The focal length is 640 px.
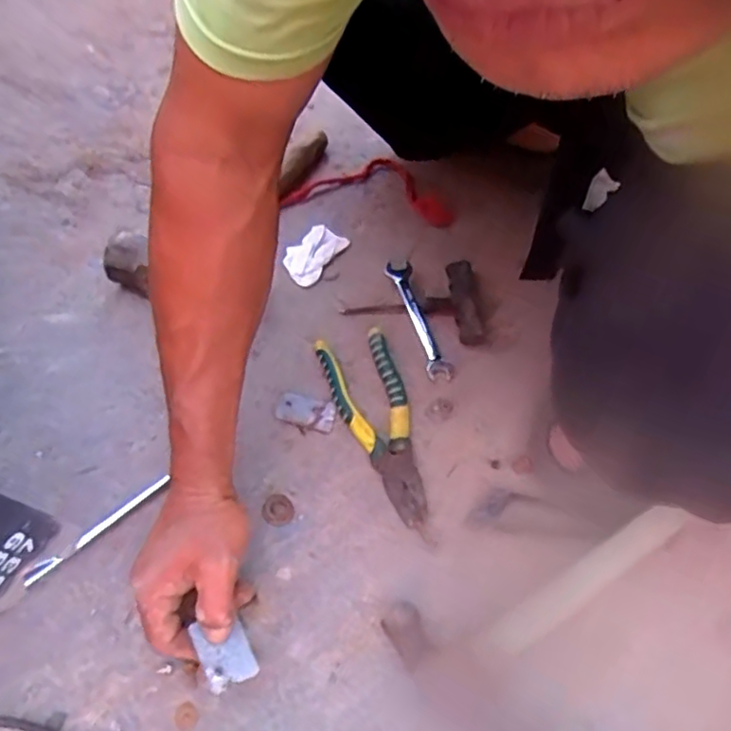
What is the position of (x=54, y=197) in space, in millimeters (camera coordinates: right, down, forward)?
(-354, -191, 735)

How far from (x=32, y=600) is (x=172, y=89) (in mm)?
391

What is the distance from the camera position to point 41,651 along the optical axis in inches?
19.21

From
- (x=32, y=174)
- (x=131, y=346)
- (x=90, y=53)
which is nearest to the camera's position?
(x=131, y=346)

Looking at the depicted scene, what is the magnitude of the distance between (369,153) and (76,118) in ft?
1.254

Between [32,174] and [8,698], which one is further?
[32,174]

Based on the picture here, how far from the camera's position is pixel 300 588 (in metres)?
0.522

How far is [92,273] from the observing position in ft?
2.216

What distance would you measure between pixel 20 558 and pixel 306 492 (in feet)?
0.762

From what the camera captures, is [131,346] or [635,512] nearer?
[635,512]

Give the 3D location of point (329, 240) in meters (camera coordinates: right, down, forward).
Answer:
(-0.040, -0.139, 0.713)

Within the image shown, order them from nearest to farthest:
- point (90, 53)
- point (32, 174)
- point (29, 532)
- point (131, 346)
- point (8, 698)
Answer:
point (29, 532), point (8, 698), point (131, 346), point (32, 174), point (90, 53)

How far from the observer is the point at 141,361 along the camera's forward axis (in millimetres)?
625

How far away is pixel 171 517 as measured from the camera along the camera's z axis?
465 millimetres

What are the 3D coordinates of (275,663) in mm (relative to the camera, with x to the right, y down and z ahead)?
(-68, 225, 488)

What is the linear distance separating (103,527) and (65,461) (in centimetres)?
7.7

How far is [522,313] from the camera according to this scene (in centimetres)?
67.1

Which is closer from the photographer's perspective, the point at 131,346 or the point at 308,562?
the point at 308,562

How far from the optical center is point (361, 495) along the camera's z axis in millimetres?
565

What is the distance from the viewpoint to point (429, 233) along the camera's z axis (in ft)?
2.431

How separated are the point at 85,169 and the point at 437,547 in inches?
23.51

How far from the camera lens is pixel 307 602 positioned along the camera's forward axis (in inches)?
20.28

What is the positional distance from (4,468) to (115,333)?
0.158 meters
